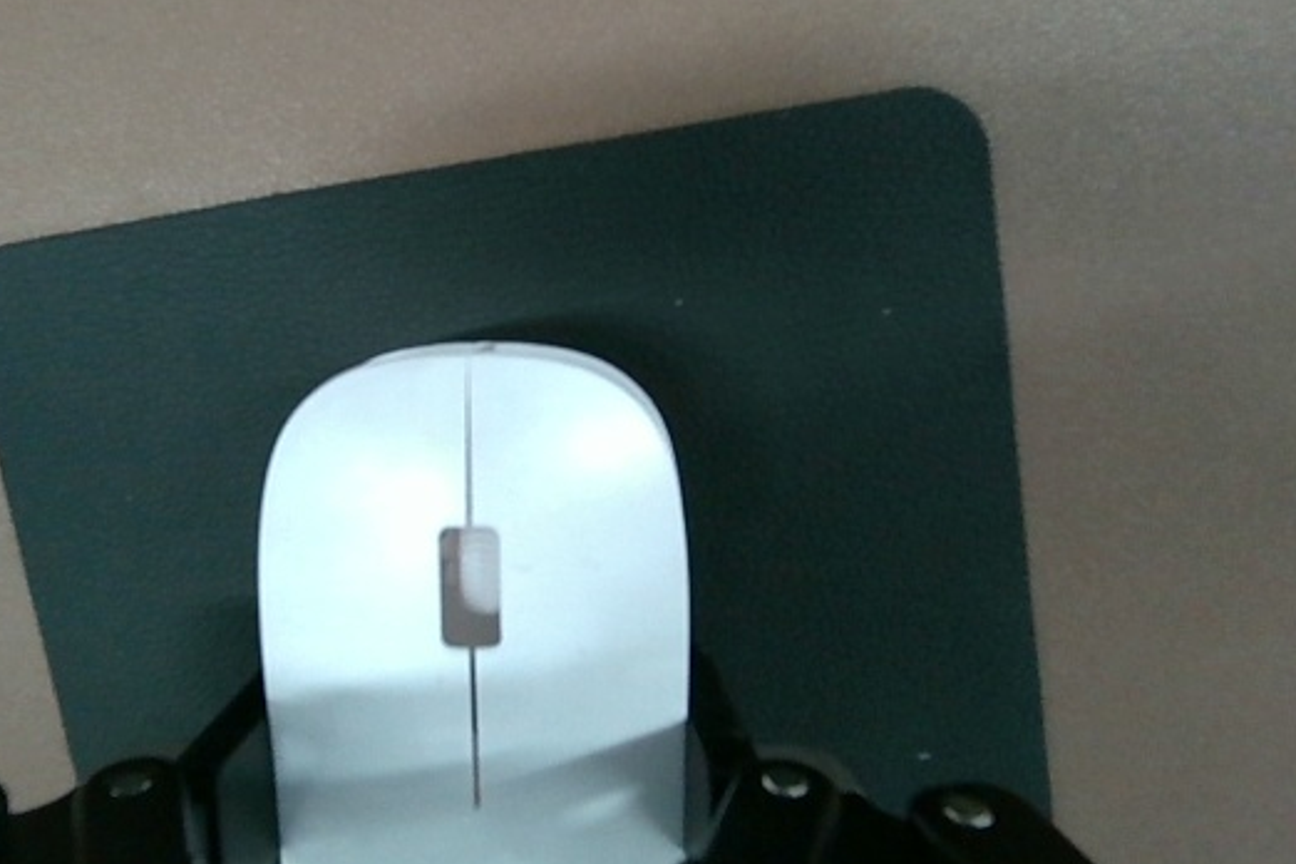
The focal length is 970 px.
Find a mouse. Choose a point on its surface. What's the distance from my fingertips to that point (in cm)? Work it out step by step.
Where the fingertips would meet: at (491, 722), depth ≈ 16.4 cm
Mouse: at (475, 532), depth ≈ 12.1 cm
Ahead = object depth - fingertip depth = 12.1 - 16.4 = -4.3 cm
Right of the fingertips ≈ 0.1 cm
Down from the fingertips ≈ -4.0 cm
Total distance = √(ahead² + right² + down²) = √((-4.3)² + 0.1² + (-4.0)²) = 5.9 cm
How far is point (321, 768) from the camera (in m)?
0.13
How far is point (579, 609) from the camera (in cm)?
12.2
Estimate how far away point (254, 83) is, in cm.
14.9
